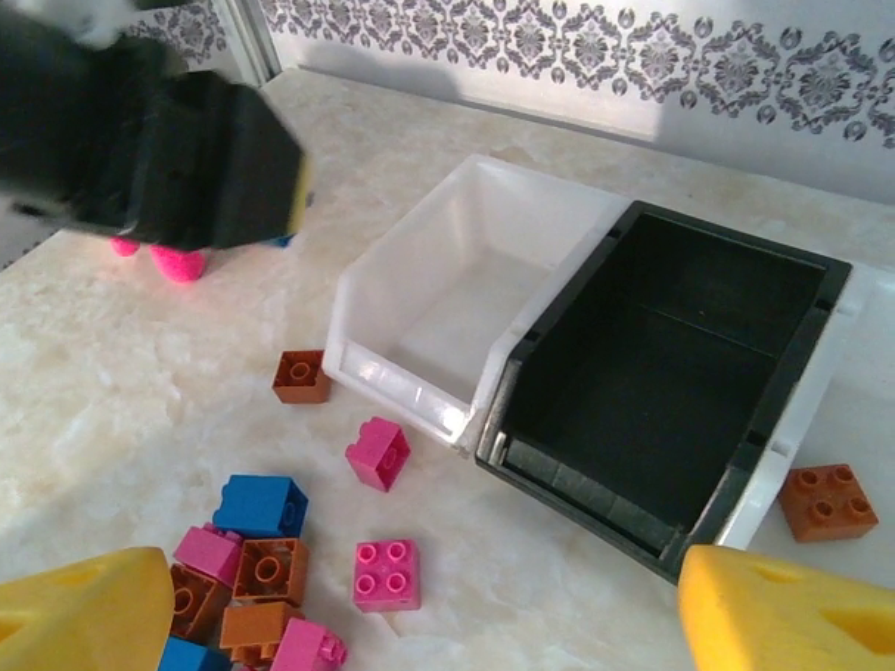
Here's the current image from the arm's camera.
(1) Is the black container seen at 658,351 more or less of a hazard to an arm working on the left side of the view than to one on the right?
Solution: Less
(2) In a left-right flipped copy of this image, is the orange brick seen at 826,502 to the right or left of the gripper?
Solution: Left
